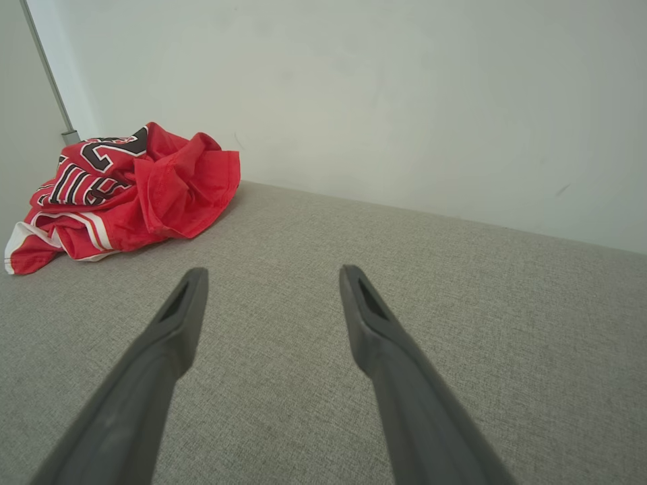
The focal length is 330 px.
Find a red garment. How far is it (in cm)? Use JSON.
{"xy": [139, 190], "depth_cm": 32.6}
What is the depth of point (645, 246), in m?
0.385
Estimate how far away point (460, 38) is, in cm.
40.6
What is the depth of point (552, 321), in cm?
20.9
